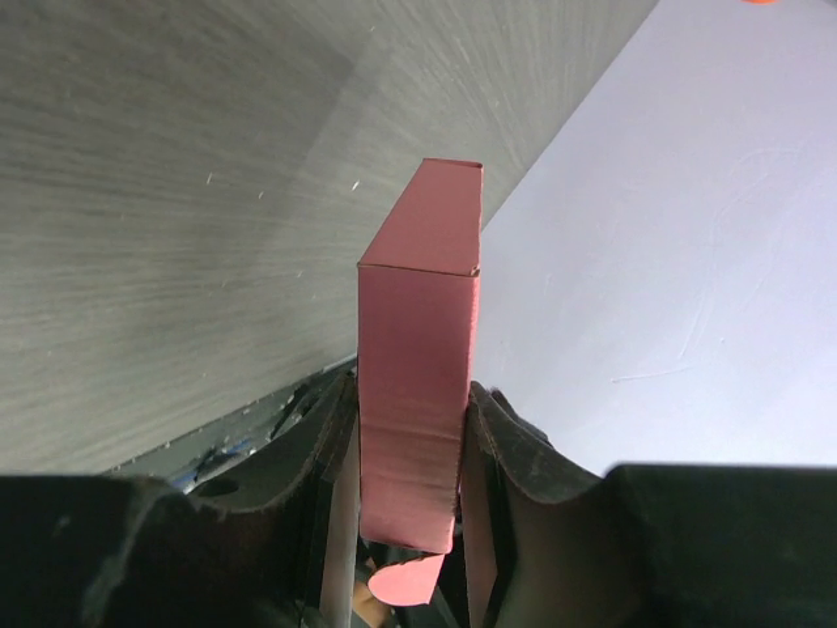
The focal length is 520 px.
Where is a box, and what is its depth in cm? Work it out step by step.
Position in the image: (419, 355)
Edges: (358, 354), (472, 357)
Apparent span = sqrt((472 - 358)^2 + (357 - 354)^2) = 114 px
Physical span: about 2.4 cm
Depth = focal length * physical span / apparent span = 520 * 2.4 / 114 = 10.9 cm
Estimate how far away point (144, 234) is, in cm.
16.9
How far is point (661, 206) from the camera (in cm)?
74.3
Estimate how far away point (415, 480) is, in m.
0.123
